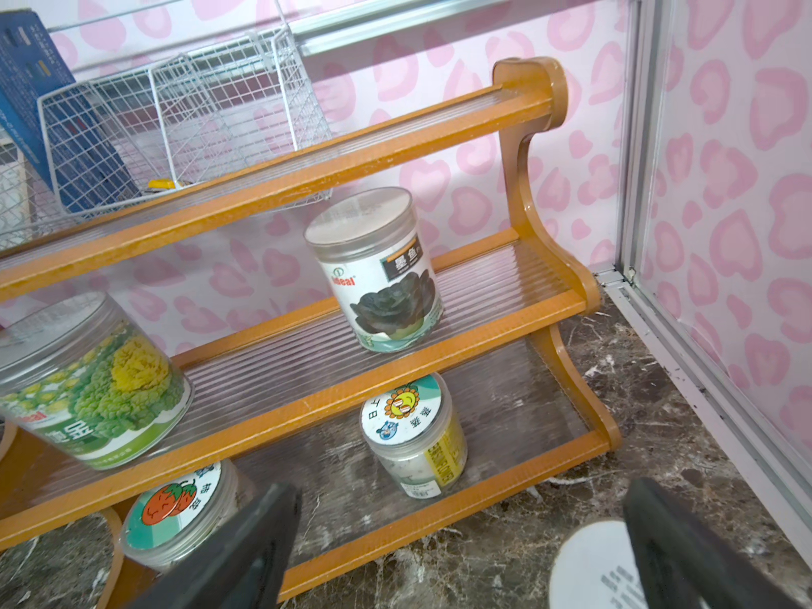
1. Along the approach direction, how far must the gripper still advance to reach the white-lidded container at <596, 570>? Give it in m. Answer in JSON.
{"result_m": 0.051}
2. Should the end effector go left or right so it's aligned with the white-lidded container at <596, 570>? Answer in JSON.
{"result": "right"}
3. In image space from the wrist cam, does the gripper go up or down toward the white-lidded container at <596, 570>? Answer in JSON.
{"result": "down"}
